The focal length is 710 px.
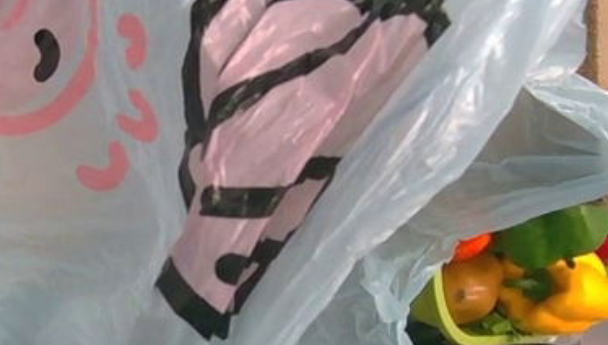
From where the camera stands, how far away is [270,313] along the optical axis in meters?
0.084

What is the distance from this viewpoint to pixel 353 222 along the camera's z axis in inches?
3.54

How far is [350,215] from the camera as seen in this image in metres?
0.090

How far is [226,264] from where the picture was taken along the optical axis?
8.8 cm
